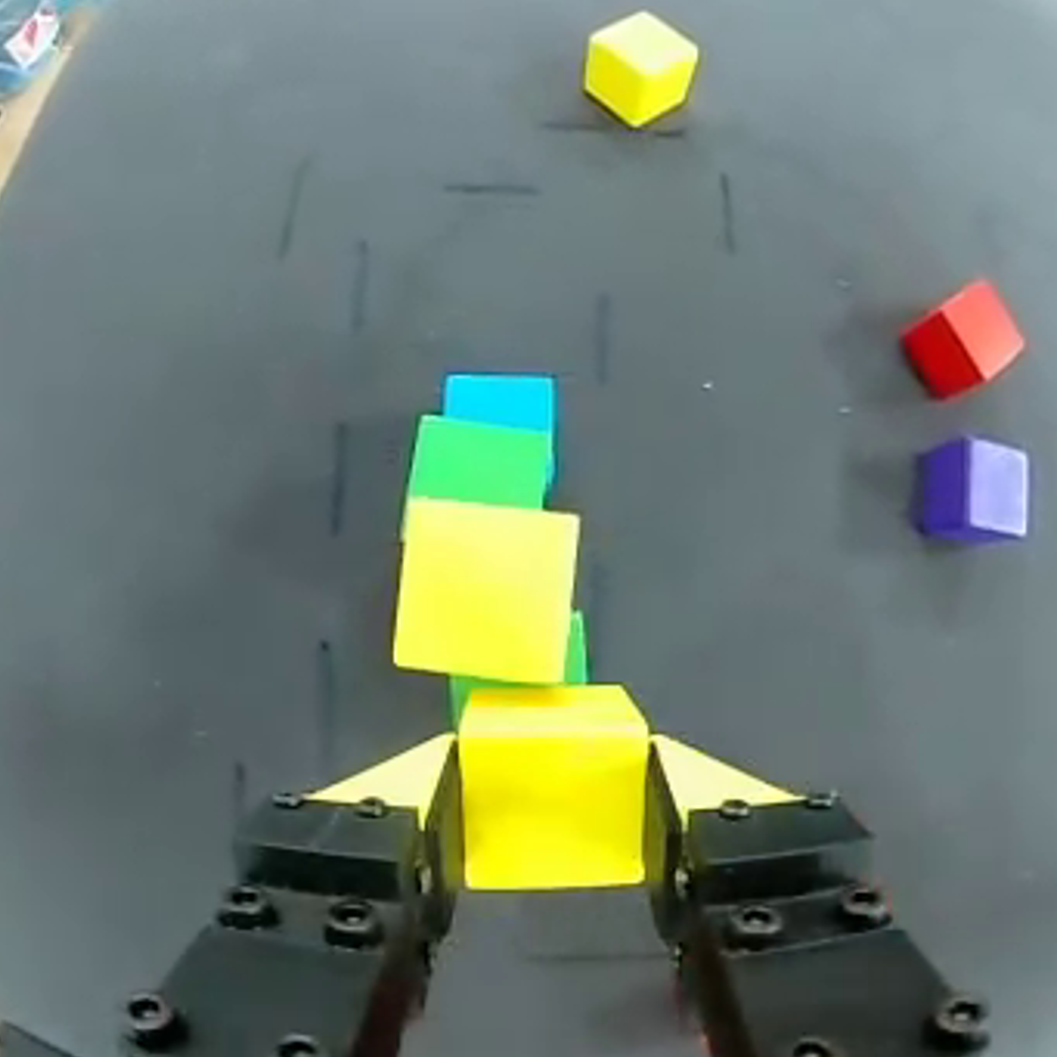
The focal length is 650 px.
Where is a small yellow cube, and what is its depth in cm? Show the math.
Pixel: (491, 568)
Endpoints: (476, 675), (494, 505)
Apparent span = sqrt((494 - 476)^2 + (675 - 505)^2) = 171 px
Physical span ≈ 3.0 cm
Distance from the camera = focal length * physical span / apparent span = 650 * 3.0 / 171 = 11.4 cm
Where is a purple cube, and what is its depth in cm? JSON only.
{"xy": [971, 482], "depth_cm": 18.0}
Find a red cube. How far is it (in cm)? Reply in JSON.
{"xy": [965, 342], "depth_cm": 18.6}
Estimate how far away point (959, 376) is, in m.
0.197
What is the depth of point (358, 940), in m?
0.056
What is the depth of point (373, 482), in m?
0.203
